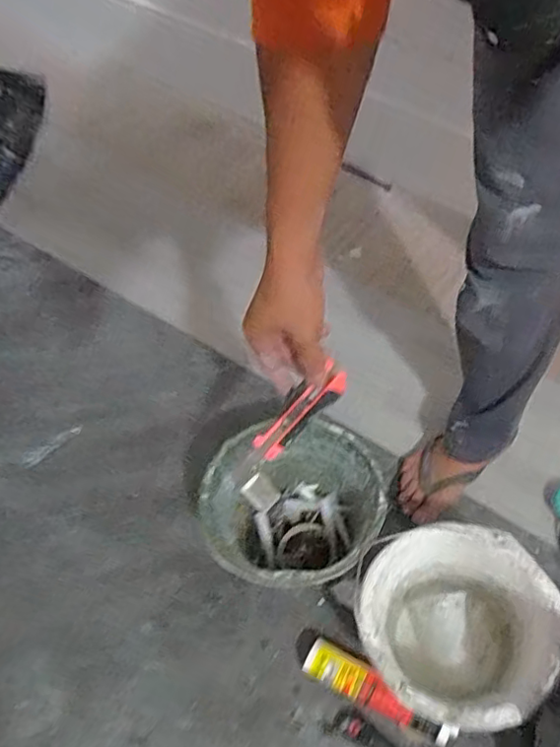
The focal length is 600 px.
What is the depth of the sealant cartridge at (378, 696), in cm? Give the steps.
Edges: (298, 642), (454, 740)
True span parallel to the image plane ≈ 25.7 cm
Span in pixels = √((454 − 298)² + (740 − 642)²) = 184 px
Depth = focal length × true span ÷ span in pixels = 600 × 25.7 ÷ 184 = 83.8 cm
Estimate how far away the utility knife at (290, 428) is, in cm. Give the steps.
Edges: (233, 476), (343, 371)
True span parallel to the image plane ≈ 16.0 cm
Span in pixels = √((343 − 233)² + (476 − 371)²) = 152 px
Depth = focal length × true span ÷ span in pixels = 600 × 16.0 ÷ 152 = 63.2 cm
